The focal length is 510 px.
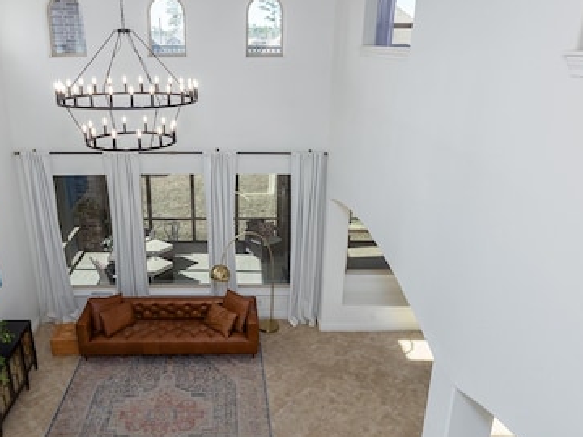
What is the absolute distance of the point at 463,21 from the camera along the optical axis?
3.57 m

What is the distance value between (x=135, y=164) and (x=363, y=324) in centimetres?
451

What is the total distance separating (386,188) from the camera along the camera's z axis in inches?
205

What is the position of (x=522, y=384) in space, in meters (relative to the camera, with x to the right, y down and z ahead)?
(1.29, 0.94, 3.04)

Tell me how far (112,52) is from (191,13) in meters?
1.27

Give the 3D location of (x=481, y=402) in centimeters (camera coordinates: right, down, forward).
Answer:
(124, 122, 352)

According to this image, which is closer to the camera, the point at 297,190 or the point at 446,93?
the point at 446,93

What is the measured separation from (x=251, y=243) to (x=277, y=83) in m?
2.75

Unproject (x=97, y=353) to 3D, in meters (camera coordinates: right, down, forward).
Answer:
(-2.86, 1.99, 7.23)

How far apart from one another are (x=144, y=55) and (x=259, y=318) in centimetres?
465

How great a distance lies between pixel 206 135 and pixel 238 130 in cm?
50

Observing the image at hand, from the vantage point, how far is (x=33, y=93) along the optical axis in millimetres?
7066

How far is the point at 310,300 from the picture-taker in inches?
337

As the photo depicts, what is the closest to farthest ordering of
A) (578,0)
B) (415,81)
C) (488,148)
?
1. (578,0)
2. (488,148)
3. (415,81)

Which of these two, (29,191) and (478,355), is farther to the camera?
(29,191)

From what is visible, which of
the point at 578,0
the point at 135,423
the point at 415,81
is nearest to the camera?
the point at 578,0

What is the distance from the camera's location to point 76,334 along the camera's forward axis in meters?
7.28

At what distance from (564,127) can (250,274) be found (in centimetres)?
659

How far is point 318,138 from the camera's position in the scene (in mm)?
7841

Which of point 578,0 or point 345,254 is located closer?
point 578,0

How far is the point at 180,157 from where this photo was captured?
7.71 meters

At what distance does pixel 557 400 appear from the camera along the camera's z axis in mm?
2730

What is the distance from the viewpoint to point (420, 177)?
4334 millimetres
